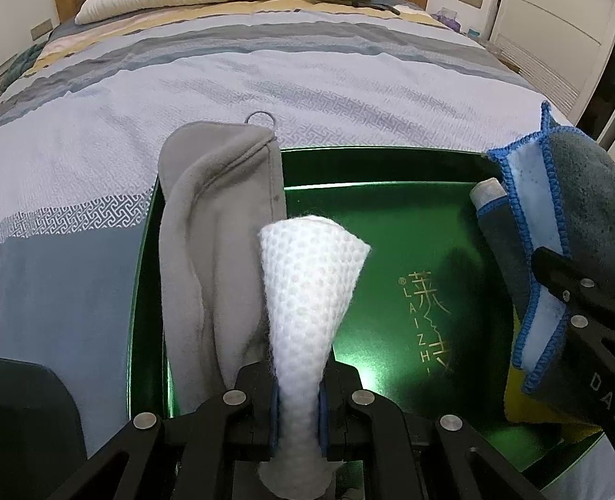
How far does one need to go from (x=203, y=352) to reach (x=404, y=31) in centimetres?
76.8

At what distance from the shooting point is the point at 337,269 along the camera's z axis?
0.324ft

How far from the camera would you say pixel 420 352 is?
0.442 feet

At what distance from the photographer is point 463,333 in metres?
0.142

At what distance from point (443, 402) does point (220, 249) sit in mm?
132

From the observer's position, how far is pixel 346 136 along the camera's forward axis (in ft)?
0.742

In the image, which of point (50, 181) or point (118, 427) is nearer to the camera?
point (118, 427)

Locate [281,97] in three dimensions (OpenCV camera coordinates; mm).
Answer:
(-24, -151, 261)

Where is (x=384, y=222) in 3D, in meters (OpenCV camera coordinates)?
(0.049, -0.018, 0.179)

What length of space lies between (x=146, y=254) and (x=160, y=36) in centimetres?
66.1

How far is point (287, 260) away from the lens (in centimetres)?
9.9

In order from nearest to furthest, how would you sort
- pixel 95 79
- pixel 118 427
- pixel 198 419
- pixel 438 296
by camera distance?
pixel 198 419
pixel 118 427
pixel 438 296
pixel 95 79

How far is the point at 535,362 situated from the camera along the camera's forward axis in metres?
0.090

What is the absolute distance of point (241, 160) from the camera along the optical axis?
0.488ft

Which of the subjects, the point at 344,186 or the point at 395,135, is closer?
the point at 344,186

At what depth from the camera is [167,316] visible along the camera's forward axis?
4.00 inches

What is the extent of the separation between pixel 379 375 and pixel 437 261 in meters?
0.079

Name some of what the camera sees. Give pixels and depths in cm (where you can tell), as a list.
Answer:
- green tray (388, 175): 19.4 cm
- yellow cloth (539, 413)
- grey fleece cloth (217, 242): 12.8 cm
- bed (245, 72): 30.3 cm
- rolled white dimpled cloth (310, 293): 9.4 cm
